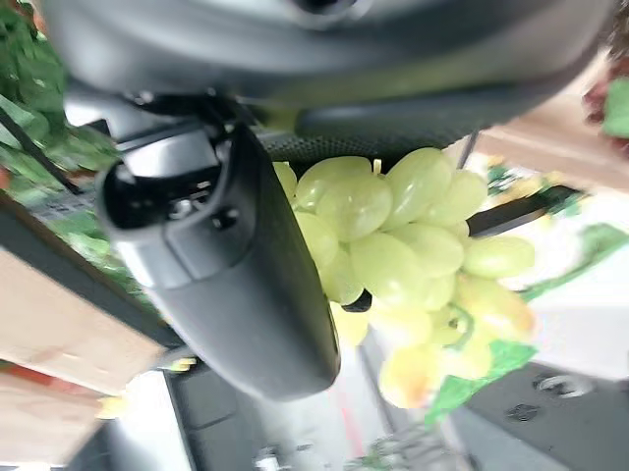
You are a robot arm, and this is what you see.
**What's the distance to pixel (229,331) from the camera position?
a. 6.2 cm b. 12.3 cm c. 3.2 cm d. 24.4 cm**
a

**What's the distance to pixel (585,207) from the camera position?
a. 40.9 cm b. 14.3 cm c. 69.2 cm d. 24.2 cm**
a

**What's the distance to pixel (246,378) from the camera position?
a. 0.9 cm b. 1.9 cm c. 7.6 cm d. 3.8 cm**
c

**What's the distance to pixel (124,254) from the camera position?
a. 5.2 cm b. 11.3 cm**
a

